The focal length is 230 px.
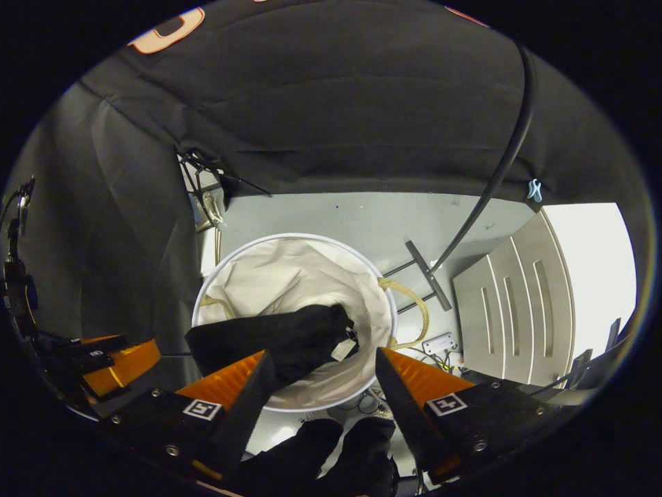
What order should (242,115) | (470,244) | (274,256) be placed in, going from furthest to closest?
(470,244) > (242,115) > (274,256)

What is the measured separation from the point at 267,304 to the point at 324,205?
0.66m

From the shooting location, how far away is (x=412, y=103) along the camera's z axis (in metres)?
0.55

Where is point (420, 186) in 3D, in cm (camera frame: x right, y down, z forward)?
(42.5, -33.5, 94.4)

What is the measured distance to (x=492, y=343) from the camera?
1.328ft

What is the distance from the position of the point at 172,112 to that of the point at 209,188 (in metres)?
0.57

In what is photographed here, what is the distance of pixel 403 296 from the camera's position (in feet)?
2.63

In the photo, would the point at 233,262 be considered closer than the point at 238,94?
Yes

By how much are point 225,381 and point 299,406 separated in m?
0.27

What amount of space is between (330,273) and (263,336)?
10.36 inches

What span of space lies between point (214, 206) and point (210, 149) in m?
0.39

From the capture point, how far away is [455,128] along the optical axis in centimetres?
60.6

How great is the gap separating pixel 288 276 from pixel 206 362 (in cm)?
33.8

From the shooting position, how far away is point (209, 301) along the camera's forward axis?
1.304 feet

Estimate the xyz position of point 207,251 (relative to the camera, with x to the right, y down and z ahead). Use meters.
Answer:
(-0.639, 0.015, 1.018)

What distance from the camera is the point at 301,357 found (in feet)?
1.52

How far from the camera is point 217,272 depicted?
1.372 feet

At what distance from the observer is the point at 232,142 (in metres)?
0.80

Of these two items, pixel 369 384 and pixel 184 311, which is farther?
pixel 184 311

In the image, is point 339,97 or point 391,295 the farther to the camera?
point 339,97

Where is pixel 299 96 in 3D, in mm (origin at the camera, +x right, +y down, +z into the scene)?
(-97, -597, 581)

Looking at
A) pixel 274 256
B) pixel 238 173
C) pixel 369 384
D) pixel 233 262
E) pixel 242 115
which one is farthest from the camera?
pixel 238 173

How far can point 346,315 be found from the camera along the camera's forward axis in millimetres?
680
